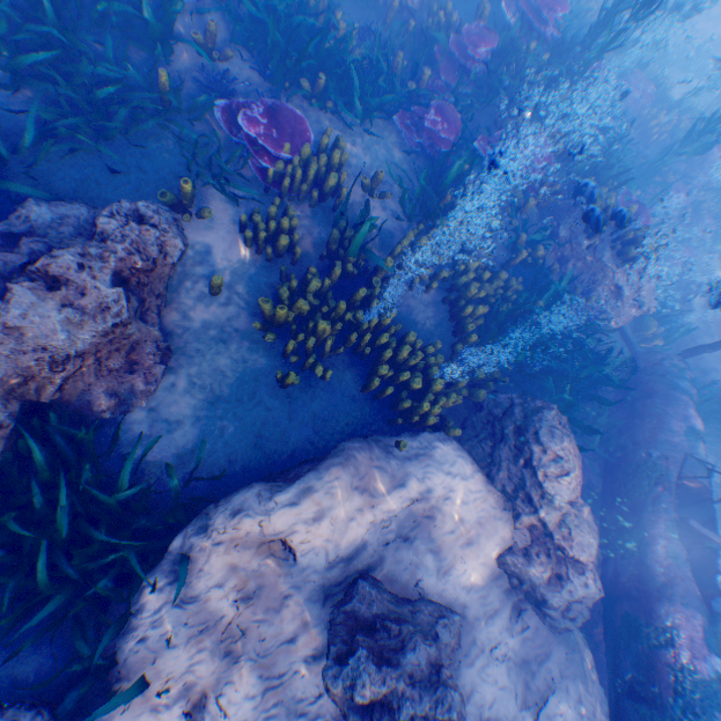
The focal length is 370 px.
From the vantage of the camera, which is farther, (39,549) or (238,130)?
(238,130)

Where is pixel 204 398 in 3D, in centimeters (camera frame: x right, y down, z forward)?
(-201, 49, 479)

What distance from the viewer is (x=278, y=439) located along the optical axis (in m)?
5.01

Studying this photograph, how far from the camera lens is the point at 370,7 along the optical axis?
8642 mm

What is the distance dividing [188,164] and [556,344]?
23.7ft

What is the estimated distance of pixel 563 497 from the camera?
495 centimetres

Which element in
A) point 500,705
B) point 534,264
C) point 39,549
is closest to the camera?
point 39,549

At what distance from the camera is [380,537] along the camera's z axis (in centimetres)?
452

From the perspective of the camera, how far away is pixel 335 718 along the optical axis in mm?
3867

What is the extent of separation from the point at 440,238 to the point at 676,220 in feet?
34.2

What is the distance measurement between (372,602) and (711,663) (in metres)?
4.08

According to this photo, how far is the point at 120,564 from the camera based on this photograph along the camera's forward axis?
12.1ft

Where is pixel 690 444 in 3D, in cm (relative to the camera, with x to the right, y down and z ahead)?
(570, 146, 636)

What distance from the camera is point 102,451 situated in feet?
13.6

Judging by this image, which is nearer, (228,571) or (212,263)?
(228,571)

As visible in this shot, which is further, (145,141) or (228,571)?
(145,141)

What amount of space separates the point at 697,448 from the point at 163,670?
8314 millimetres

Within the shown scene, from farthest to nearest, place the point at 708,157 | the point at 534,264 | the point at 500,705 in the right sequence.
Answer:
the point at 708,157 → the point at 534,264 → the point at 500,705

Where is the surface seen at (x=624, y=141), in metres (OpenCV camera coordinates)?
(7.70, -6.38, 10.73)

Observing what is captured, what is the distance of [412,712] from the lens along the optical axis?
3.38m

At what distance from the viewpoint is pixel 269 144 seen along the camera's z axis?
5604 millimetres

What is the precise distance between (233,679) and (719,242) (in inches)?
708

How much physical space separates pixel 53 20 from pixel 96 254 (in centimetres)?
387
